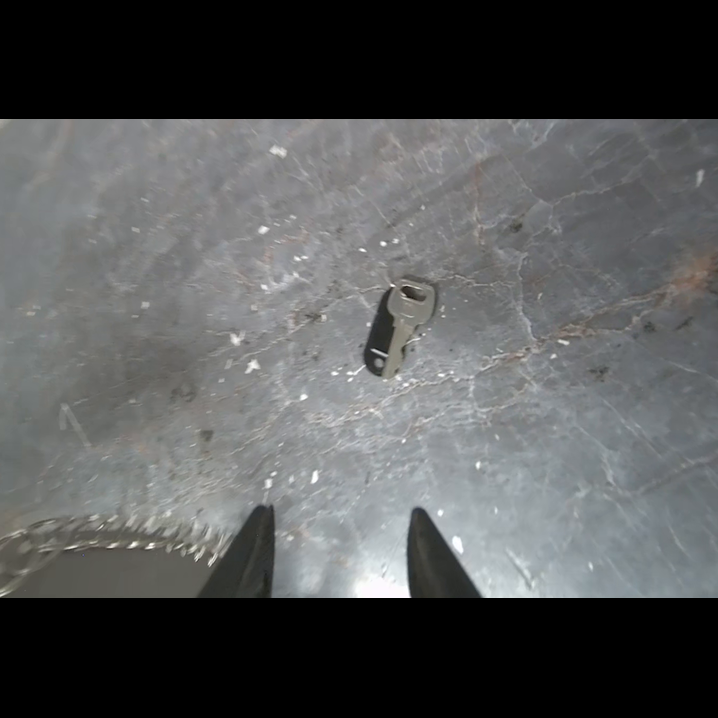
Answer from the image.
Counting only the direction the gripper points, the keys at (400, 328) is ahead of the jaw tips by 111 mm.
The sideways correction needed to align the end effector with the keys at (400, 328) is 35 mm to the right.
